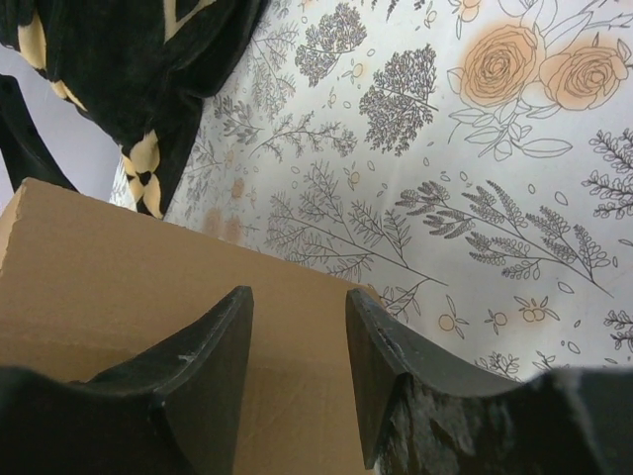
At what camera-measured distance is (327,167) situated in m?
0.295

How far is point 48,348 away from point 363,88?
23.1cm

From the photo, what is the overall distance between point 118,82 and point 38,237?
0.366 metres

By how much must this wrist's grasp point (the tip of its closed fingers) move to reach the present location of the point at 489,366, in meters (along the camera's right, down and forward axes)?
(0.085, 0.039, 0.047)

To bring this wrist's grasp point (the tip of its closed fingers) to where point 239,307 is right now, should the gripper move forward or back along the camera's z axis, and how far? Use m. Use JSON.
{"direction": "back", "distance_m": 0.029}

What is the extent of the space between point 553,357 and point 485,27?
0.525 feet

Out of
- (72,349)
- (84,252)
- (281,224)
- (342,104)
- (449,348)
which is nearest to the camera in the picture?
(72,349)

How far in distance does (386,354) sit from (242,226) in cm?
29.8

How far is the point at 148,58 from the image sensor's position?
0.424 m

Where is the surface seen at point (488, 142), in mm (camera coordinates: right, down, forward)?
(82, -46, 209)

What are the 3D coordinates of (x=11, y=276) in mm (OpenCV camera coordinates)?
(-89, 11, 120)

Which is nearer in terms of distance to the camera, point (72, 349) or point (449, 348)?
point (72, 349)

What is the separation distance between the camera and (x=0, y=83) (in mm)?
284

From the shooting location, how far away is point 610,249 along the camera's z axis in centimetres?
16.6

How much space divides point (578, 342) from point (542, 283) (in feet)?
0.087

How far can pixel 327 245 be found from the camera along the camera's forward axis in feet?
0.940

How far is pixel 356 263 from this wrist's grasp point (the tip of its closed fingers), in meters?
0.120

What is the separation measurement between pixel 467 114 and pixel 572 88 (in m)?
0.048

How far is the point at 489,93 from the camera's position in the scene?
0.692ft

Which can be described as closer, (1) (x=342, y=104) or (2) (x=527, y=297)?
(2) (x=527, y=297)

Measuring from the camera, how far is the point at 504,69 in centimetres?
20.6

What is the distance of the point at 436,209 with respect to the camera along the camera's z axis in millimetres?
227

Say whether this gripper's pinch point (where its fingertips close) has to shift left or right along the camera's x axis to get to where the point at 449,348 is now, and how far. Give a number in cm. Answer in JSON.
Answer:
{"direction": "right", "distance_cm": 7.2}

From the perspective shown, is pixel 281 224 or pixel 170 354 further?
pixel 281 224

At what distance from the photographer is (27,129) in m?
0.294

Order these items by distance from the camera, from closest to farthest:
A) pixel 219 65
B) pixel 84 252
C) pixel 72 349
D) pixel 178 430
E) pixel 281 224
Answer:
pixel 178 430 < pixel 72 349 < pixel 84 252 < pixel 281 224 < pixel 219 65

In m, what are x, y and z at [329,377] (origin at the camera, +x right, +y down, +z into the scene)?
(0.005, 0.056, 0.172)
